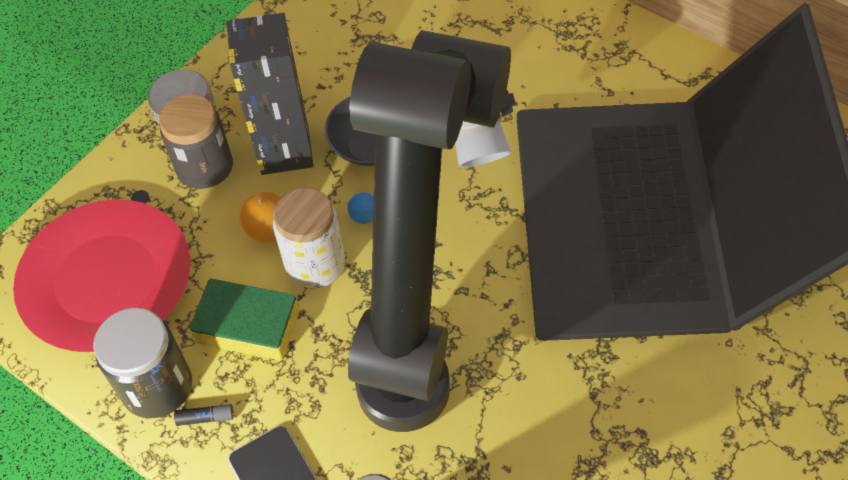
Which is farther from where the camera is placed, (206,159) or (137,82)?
(137,82)

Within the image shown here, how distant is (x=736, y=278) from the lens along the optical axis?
4.348 ft

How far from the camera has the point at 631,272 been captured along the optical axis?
4.455 ft

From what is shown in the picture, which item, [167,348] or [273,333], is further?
[273,333]

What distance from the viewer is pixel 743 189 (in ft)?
4.442

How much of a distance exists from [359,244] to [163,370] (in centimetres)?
30.8

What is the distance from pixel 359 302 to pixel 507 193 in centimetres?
24.2

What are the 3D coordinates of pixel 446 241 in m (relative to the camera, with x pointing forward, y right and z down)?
(1.408, 0.028, 0.002)

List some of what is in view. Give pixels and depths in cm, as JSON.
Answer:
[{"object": "jar", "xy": [195, 141], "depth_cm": 138.3}]

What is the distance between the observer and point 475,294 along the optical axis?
1366mm

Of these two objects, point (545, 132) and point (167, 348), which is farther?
point (545, 132)

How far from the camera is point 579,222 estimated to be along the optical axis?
55.14 inches

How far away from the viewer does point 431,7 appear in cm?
162.1

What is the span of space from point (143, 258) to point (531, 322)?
49.0 centimetres

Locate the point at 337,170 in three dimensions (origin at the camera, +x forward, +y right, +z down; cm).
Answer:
(147.4, -11.3, -9.1)

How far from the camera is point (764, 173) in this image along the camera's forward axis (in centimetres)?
132.9

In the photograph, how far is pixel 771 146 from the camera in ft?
4.364

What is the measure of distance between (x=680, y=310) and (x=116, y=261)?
69.4cm
